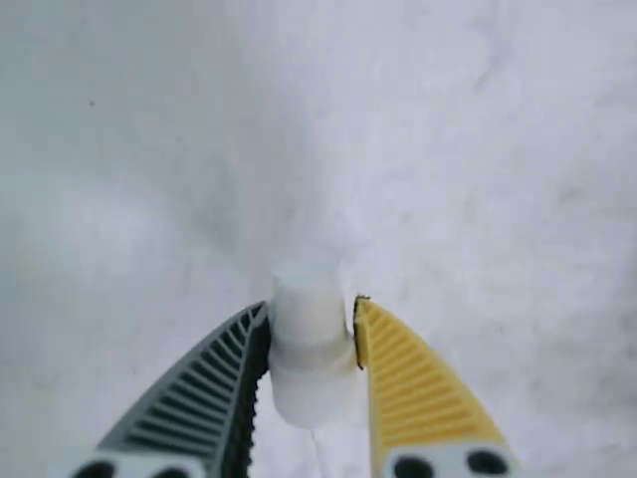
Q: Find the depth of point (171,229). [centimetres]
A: 13.6 cm
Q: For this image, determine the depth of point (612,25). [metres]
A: 0.125 m
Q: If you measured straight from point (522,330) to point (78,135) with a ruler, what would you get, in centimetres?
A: 15.2 cm
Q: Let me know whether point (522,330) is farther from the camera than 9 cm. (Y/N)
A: Y
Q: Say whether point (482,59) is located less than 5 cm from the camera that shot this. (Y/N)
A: N
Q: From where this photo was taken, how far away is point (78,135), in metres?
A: 0.125 m
